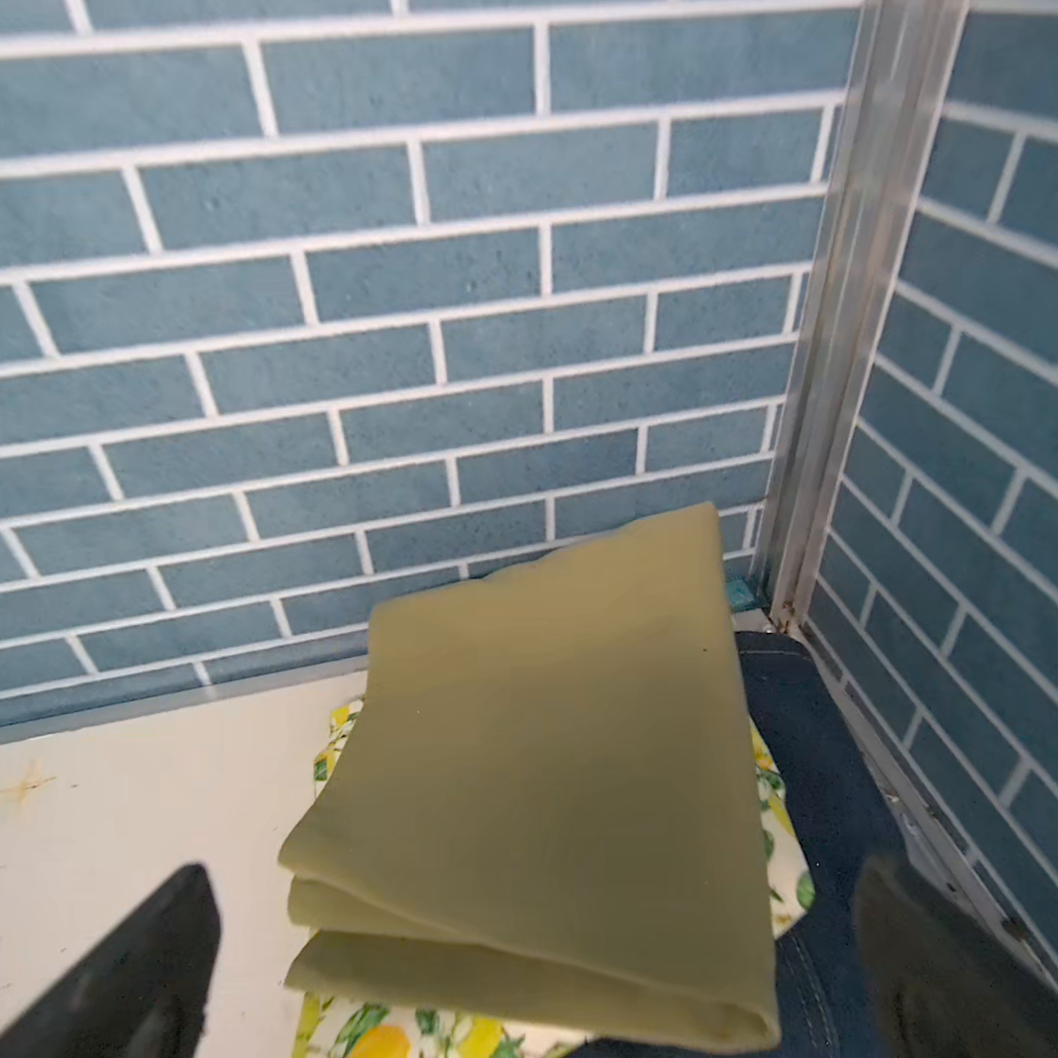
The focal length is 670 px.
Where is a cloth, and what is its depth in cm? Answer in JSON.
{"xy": [526, 866], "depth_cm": 26.5}
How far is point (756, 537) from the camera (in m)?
0.518
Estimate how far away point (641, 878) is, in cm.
24.9
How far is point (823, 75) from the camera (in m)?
0.337
